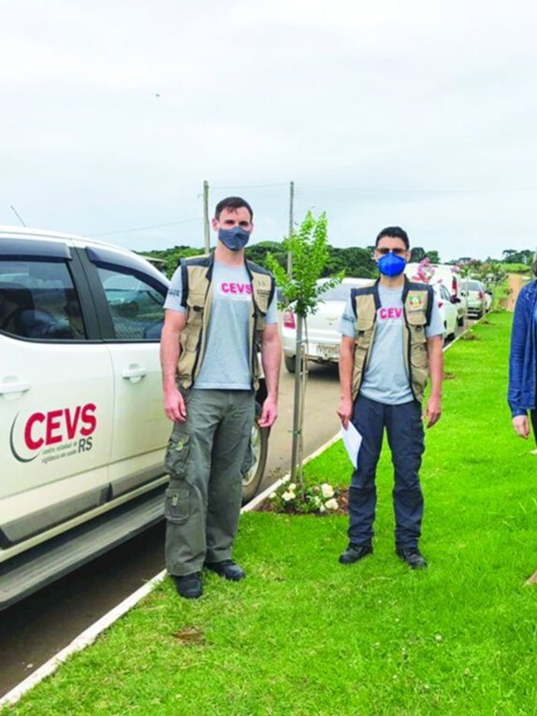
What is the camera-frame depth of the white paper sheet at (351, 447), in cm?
414.8
